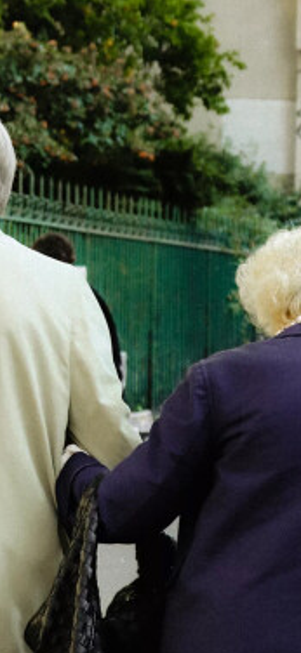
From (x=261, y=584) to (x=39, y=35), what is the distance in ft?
52.1

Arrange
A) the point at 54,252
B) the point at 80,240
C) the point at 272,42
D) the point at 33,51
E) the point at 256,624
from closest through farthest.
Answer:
the point at 256,624 < the point at 54,252 < the point at 80,240 < the point at 33,51 < the point at 272,42

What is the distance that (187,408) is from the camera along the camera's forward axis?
3403 mm

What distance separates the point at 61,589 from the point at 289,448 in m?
0.46

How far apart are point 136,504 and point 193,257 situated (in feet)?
47.8

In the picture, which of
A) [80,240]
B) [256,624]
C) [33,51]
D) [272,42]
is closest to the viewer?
[256,624]

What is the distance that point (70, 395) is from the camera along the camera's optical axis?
12.5 feet

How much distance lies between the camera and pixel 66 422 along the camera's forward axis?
12.5 feet

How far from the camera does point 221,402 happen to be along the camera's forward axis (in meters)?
3.40

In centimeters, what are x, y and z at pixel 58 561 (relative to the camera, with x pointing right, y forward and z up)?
(-17, 378, -42)

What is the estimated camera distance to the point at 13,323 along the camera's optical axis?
3.68 metres

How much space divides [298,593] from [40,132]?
1402 cm

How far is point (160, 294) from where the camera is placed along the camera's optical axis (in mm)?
16980

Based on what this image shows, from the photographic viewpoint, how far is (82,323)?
380 cm

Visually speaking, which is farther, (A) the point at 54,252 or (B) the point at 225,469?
(A) the point at 54,252

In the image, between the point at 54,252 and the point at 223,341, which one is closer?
the point at 54,252

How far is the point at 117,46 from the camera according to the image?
62.0ft

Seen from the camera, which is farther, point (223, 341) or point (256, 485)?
point (223, 341)

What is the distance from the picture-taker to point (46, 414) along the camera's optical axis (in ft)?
12.2

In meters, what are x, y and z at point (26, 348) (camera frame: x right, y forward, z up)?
(-0.22, 3.69, -0.04)

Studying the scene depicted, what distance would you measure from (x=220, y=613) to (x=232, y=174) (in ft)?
57.9

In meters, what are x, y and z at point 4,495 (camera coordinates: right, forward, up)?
(-0.25, 3.64, -0.29)

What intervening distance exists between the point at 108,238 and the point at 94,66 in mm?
2944
